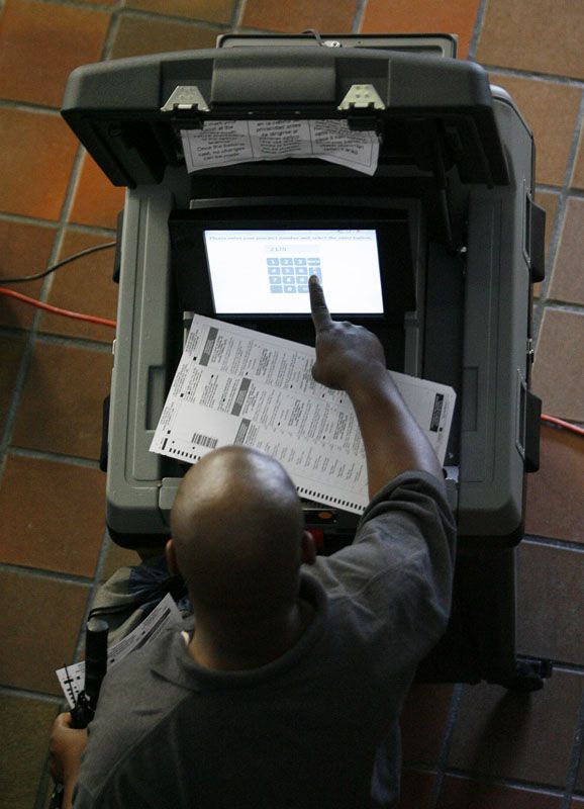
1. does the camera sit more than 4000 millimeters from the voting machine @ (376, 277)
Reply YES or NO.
NO
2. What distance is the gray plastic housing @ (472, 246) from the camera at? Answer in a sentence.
The depth of the gray plastic housing @ (472, 246) is 245.1 centimeters.
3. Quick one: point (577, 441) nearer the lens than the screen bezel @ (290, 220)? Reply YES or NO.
NO
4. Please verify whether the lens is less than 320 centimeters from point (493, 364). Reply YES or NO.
YES
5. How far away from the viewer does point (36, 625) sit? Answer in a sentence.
The distance between the lens and point (36, 625) is 323.0 centimeters.
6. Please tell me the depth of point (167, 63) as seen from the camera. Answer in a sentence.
From the viewpoint of this photo, point (167, 63) is 227.7 centimeters away.
